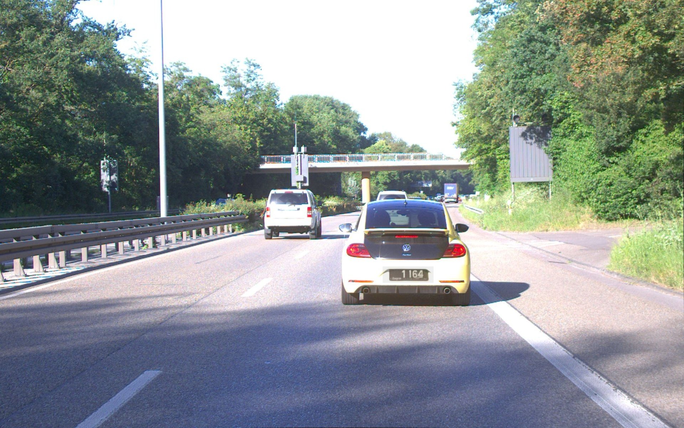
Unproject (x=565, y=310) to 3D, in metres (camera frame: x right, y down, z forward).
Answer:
(3.13, 1.38, 16.88)

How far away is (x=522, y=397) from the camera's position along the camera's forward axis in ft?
31.3

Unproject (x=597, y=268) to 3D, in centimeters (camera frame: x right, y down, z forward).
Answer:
(568, 128, 2684)

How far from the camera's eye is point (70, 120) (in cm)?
7584

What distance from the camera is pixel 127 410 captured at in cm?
886

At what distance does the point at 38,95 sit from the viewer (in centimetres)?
7255

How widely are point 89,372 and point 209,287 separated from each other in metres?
9.76

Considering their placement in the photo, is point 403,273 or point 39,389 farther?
point 403,273

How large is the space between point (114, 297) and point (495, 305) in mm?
5815

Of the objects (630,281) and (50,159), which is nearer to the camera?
(630,281)

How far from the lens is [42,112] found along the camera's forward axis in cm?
7952

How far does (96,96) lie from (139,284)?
58990 mm

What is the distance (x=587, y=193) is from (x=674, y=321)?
3197 centimetres

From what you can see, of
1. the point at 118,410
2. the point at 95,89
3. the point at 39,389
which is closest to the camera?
the point at 118,410

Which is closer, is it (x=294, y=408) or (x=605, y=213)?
(x=294, y=408)

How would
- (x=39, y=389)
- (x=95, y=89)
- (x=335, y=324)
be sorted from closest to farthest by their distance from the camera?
(x=39, y=389), (x=335, y=324), (x=95, y=89)

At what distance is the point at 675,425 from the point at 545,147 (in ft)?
175

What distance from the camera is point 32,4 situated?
75.1 meters

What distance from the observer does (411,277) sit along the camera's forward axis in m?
15.3

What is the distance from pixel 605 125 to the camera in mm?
44774

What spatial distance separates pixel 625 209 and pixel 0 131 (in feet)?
150

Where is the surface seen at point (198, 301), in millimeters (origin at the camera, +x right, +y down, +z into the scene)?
(-2102, 1357, 18124)

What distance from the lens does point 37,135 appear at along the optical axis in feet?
254
